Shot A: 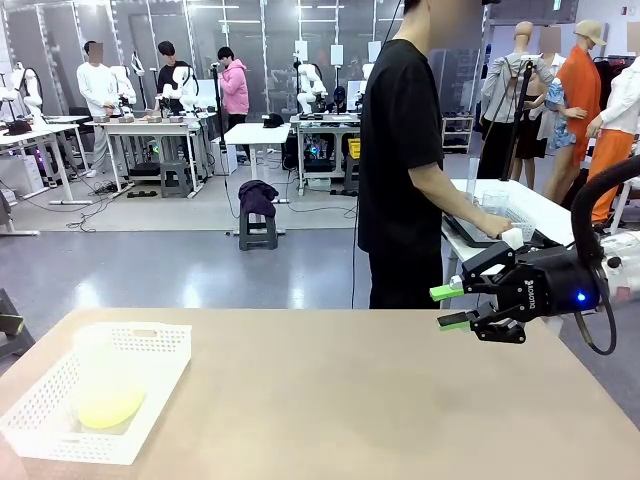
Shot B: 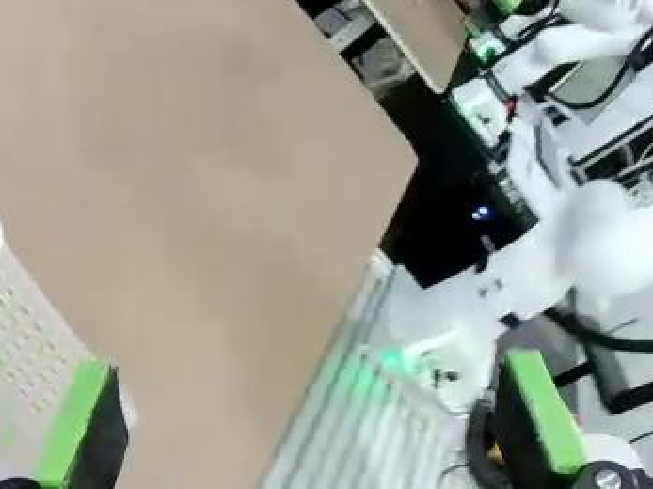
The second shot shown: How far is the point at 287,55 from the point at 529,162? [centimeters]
~140.4 cm
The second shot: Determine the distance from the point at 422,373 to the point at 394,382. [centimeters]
About 4.5 cm.
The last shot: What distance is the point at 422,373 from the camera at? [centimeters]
It's roughly 99.1 cm from the lens.
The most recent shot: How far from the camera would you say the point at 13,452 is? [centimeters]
Maybe 35.9 cm.
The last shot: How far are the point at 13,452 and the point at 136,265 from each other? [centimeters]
roughly 19.1 cm
